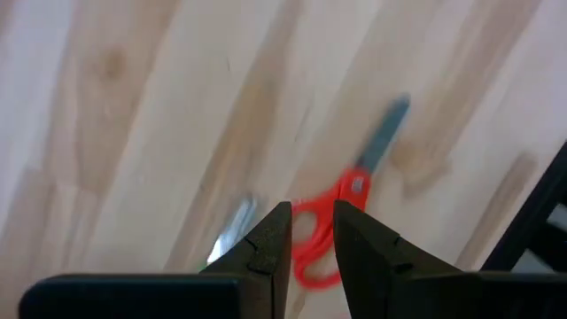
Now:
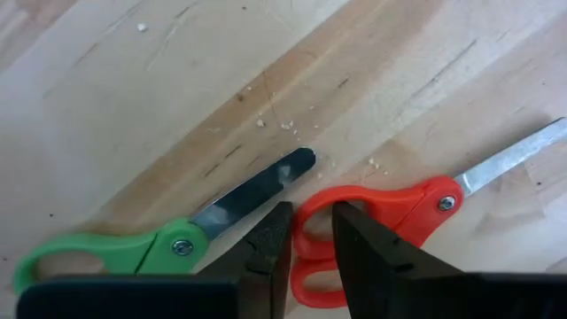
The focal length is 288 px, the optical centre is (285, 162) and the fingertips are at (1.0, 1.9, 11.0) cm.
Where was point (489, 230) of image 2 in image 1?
[411, 195]
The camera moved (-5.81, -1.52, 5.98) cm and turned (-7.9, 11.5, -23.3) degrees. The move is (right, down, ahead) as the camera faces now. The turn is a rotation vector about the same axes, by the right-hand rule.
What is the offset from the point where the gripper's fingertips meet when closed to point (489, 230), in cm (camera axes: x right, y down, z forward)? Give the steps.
Same point in image 1: (411, 195)
Lens distortion: small
With the camera's turn undone = (411, 195) rotated by (7.9, -11.5, 23.3) degrees = (333, 188)
Parallax in x = 333 - 489 = -156 px
Pixels from centre = 333 - 285 = 48 px
Depth = (focal length · move right - pixels from centre · move ahead) / parallax = (288 · (-5.81) - 48 · 5.98) / (-156) = (-1673.28 - 287.04) / (-156) = -1960.32 / (-156) = 12.6 cm
Right of the camera = (x - centre x) · depth / focal length = (489 - 285) · 12.6 / 288 = 8.9 cm
Down from the camera = (y - centre y) · depth / focal length = (230 - 162) · 12.6 / 288 = 3.0 cm
From the fingertips = (right, down, depth) - fingertips = (8.9, 3.0, 12.6) - (1.0, 1.9, 11.0) = (7.9, 1.1, 1.6) cm
Would closing now pinch that exact spot? no
